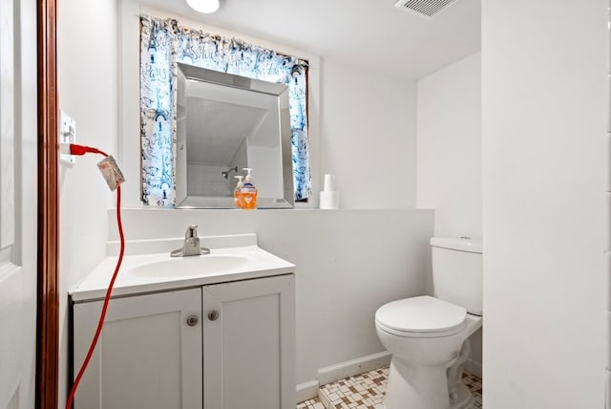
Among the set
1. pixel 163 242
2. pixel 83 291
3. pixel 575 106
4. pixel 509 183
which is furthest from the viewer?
pixel 163 242

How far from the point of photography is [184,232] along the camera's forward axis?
1.32m

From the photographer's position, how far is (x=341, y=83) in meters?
1.90

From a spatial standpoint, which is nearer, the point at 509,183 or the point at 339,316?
the point at 509,183

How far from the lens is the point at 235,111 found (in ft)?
5.14

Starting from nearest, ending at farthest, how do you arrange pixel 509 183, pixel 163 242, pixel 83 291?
pixel 83 291 → pixel 509 183 → pixel 163 242

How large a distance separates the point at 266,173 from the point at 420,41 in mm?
1205

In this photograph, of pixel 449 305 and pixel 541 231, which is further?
pixel 449 305

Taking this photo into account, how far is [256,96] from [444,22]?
109 centimetres

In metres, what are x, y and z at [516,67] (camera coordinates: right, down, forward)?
(0.78, -0.50, 1.03)

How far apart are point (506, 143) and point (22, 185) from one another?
1383 mm

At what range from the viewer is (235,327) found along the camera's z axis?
888 mm

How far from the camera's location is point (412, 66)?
1.96 meters

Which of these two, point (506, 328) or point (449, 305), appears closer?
point (506, 328)

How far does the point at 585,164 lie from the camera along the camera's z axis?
2.82 feet

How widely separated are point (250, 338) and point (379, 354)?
4.02ft

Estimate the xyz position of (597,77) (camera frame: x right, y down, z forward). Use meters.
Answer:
(0.87, -0.38, 0.83)

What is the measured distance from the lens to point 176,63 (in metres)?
1.42

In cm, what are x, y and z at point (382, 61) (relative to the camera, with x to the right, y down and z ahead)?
(52, -96, 189)

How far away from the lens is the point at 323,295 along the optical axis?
5.35 ft

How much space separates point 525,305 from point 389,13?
4.73 ft

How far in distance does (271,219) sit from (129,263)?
2.16ft

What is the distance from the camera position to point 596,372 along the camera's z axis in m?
0.84
